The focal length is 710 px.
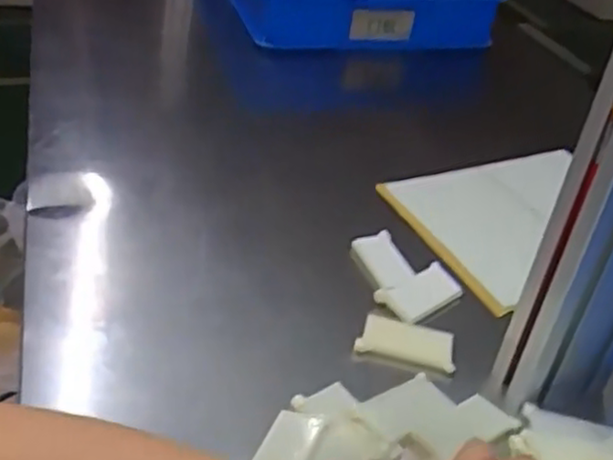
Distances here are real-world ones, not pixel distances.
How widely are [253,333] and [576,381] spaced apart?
0.243m

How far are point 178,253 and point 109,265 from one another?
0.194ft

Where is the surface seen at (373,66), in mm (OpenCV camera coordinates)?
(100, -245, 1046)

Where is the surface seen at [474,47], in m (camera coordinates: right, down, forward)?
(0.246, -0.267, 1.026)

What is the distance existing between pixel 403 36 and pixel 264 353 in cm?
62.4

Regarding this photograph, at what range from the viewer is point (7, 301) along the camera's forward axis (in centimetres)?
112.7

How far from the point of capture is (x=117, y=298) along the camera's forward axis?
0.567 meters

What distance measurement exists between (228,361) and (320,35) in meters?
0.593

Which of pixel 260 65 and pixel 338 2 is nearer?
pixel 338 2

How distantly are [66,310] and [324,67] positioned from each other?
2.043ft

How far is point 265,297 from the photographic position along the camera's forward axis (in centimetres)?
56.6

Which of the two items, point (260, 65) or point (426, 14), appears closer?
point (426, 14)

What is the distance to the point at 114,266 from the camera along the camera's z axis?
1.953 feet

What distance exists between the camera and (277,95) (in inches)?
44.58

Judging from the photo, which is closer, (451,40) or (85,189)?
(85,189)

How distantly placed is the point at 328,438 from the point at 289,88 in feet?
2.406

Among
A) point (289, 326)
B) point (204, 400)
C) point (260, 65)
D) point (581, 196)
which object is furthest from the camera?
point (260, 65)

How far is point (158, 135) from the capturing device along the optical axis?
1.310 metres

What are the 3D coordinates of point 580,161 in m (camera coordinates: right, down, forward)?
(0.168, -0.042, 0.430)

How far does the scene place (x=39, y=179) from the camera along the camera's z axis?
67.7cm

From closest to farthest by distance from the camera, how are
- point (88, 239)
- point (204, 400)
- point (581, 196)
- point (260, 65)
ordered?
1. point (581, 196)
2. point (204, 400)
3. point (88, 239)
4. point (260, 65)

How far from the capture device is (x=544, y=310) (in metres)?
0.498

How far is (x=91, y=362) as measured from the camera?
0.507m
